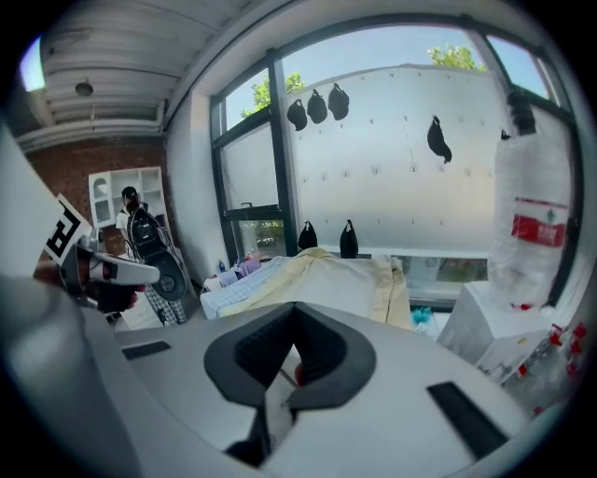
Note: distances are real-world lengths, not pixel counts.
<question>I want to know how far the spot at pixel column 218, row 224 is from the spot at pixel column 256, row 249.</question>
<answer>0.54 m</answer>
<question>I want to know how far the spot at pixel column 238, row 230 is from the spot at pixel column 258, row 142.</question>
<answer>1.01 m</answer>
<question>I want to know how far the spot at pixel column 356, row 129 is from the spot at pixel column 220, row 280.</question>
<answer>1.17 m</answer>
